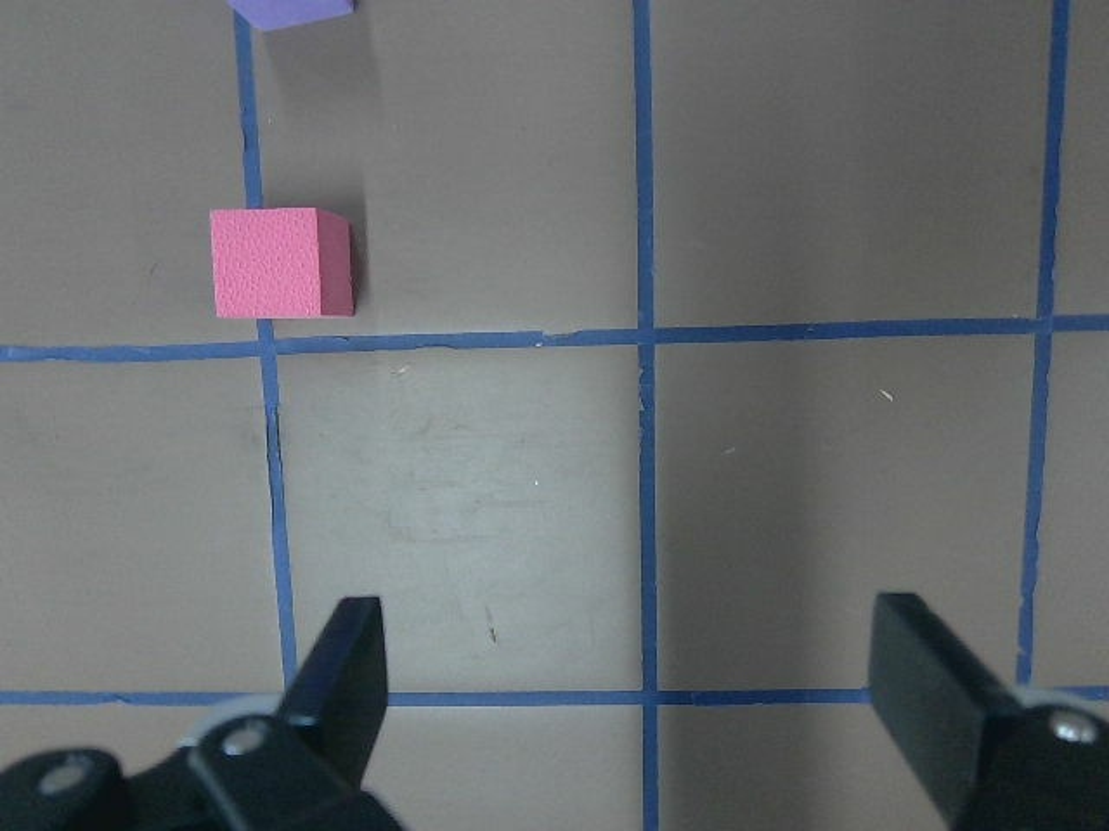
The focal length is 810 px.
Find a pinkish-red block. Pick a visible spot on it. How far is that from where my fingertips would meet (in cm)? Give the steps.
Where the fingertips would meet: at (627, 609), depth ≈ 15.9 cm
Pinkish-red block: at (279, 258), depth ≈ 44.7 cm
Forward = object depth - fingertip depth = 44.7 - 15.9 = 28.8 cm
Right of the fingertips ≈ -17.1 cm
Down from the fingertips ≈ -12.4 cm
Total distance = √(forward² + right² + down²) = √(28.8² + (-17.1)² + (-12.4)²) = 35.7 cm
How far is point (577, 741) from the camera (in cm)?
54.0
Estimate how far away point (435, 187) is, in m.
0.495
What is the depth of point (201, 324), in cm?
51.4
